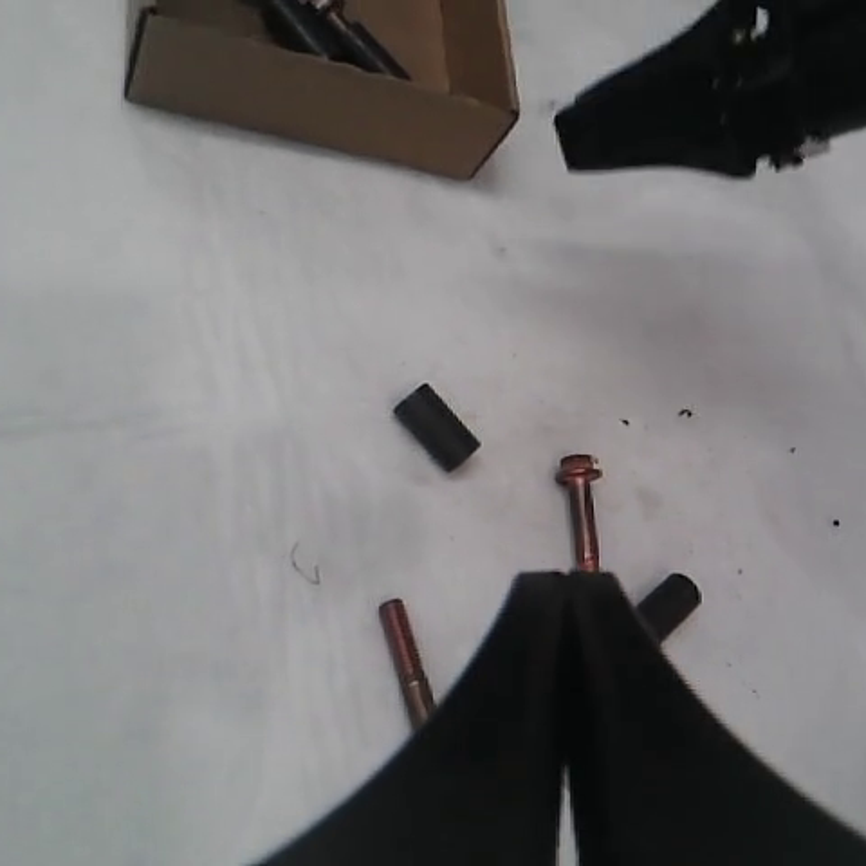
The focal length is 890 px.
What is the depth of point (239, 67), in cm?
34.1
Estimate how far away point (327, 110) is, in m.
0.37
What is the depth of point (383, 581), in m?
0.33
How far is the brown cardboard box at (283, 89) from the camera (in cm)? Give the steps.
Physical span ≈ 15.7 cm
Endpoints: (125, 89), (515, 89)
Apparent span = 515 − 125 = 390 px
Depth = focal length × physical span / apparent span = 890 × 15.7 / 390 = 35.8 cm
